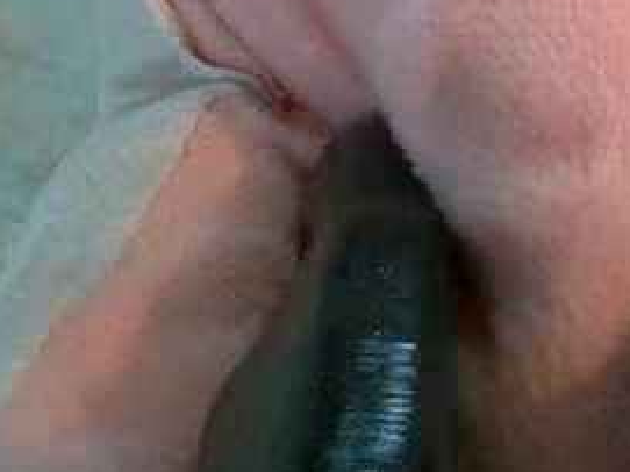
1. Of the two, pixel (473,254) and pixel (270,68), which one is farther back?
pixel (270,68)
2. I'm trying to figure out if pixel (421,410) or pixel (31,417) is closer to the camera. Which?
pixel (421,410)
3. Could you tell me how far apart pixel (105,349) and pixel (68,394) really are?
about 0.5 centimetres
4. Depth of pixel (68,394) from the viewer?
about 8.7 centimetres
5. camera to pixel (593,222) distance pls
about 6.5 centimetres
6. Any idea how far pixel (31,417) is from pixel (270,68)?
about 4.2 centimetres
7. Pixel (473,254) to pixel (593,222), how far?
about 1.0 centimetres
